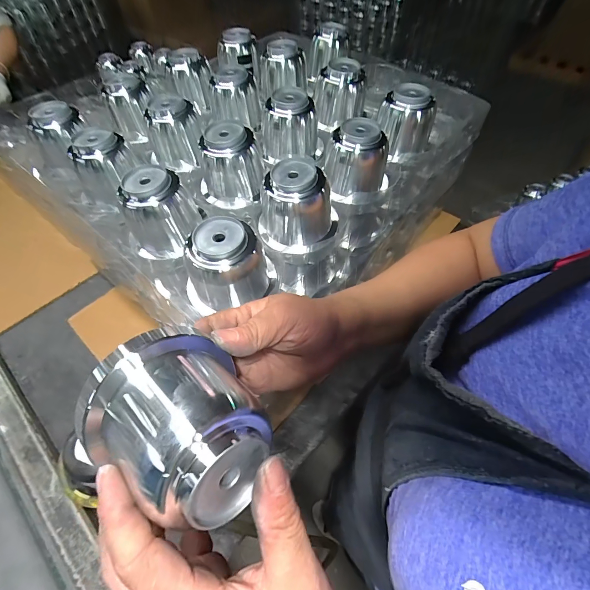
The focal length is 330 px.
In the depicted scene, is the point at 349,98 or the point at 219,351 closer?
the point at 219,351

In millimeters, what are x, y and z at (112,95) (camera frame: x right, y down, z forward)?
(-259, -283, 463)

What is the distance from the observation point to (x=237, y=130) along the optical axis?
1.206ft

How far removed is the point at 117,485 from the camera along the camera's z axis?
0.150 m

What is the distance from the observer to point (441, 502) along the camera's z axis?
0.179 meters

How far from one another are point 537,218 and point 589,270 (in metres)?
0.097

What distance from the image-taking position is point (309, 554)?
0.149 metres

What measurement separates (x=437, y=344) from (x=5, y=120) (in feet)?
3.868

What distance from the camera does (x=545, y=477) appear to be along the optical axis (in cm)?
15.0

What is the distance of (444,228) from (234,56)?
56.4 centimetres

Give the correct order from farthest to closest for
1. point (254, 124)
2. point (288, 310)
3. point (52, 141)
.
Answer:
point (254, 124), point (52, 141), point (288, 310)

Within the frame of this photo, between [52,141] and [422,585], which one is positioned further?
[52,141]

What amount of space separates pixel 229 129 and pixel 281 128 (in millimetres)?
78

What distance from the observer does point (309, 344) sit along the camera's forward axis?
0.762ft

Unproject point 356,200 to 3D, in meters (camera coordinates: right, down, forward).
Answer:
(0.074, -0.113, 0.396)

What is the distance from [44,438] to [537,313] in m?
0.589

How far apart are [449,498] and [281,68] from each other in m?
0.589

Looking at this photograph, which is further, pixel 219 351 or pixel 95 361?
pixel 95 361

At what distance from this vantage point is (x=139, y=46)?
3.380 ft

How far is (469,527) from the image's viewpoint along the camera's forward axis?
16.0cm

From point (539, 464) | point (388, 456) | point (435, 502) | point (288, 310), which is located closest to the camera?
point (539, 464)

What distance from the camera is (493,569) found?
0.478 ft

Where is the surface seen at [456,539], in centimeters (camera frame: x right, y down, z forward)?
(7.7, 11.7, 16.1)
